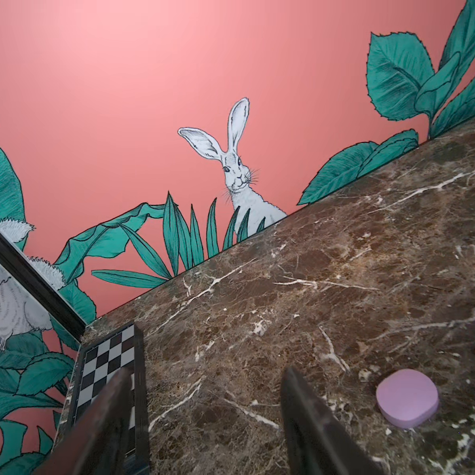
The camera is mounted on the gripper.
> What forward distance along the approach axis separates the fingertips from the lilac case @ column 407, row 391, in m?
The lilac case @ column 407, row 391: 0.116 m.
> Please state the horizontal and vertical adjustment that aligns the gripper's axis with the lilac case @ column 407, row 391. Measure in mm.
Move the gripper 219 mm right and 183 mm down.
